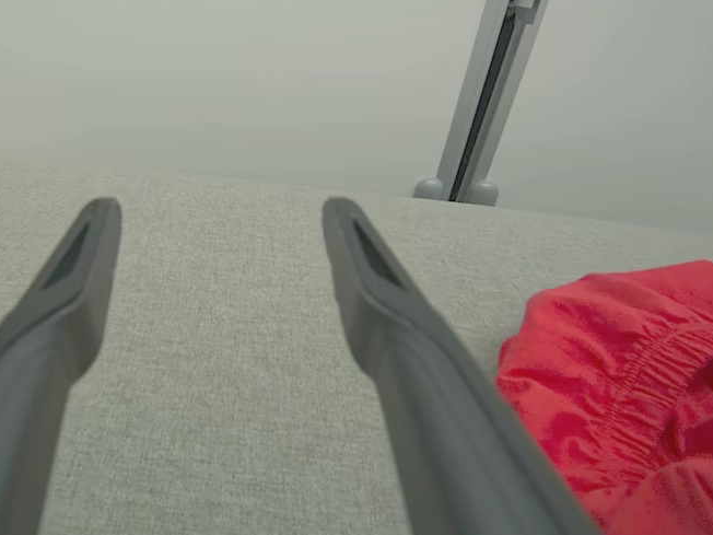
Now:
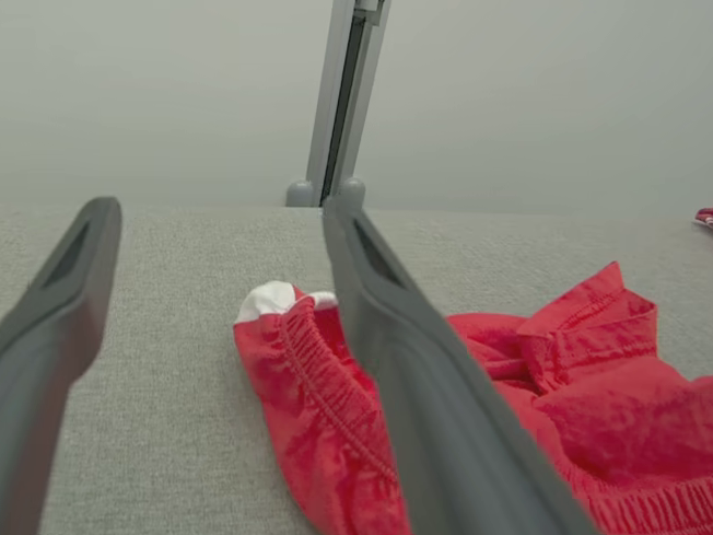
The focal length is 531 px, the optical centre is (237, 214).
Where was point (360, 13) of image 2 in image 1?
[512, 9]
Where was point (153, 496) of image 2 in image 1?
[339, 437]
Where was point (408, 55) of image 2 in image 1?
[561, 56]
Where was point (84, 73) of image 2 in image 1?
[231, 59]
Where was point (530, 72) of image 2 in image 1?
[697, 82]
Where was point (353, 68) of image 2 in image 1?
[499, 67]
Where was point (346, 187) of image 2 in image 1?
[477, 189]
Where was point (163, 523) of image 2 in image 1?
[350, 462]
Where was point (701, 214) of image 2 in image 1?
out of view
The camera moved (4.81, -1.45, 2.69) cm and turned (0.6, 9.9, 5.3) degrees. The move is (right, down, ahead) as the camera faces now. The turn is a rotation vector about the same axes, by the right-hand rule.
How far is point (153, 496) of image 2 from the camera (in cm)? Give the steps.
Match in image 1: (339, 437)
Lens distortion: small
Corrected for the turn = (339, 437) rotated by (-0.6, -9.9, -5.3) degrees = (266, 433)
Parallax in x = 266 - 153 = 113 px
Pixels from centre = 266 - 237 = 29 px
Depth = (focal length * move right - pixels from centre * move ahead) / parallax = (531 * 4.81 - 29 * 2.69) / 113 = (2554.11 - 78.01) / 113 = 2476.1 / 113 = 21.9 cm
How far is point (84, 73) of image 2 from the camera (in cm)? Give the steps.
Match in image 1: (231, 59)
Lens distortion: small
Corrected for the turn = (231, 59) rotated by (-0.6, -9.9, -5.3) degrees = (124, 68)
Parallax in x = 124 - 84 = 40 px
Pixels from centre = 124 - 237 = -113 px
Depth = (focal length * move right - pixels from centre * move ahead) / parallax = (531 * 4.81 - (-113) * 2.69) / 40 = (2554.11 - (-303.97)) / 40 = 2858.08 / 40 = 71.5 cm
